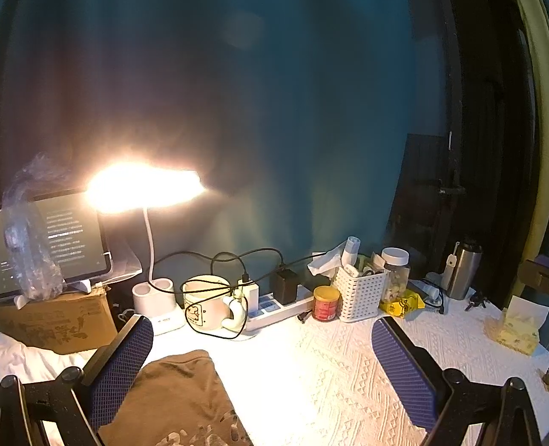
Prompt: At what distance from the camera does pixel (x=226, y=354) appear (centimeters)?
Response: 42 centimeters.

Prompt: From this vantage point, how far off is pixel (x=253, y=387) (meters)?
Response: 0.36 meters.

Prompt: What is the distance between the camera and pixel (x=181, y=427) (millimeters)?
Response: 252 millimeters.

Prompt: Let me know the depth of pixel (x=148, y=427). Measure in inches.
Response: 9 inches.

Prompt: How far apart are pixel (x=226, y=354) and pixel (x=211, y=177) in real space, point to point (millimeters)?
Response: 318 millimeters.

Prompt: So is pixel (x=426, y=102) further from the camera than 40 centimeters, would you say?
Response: Yes.

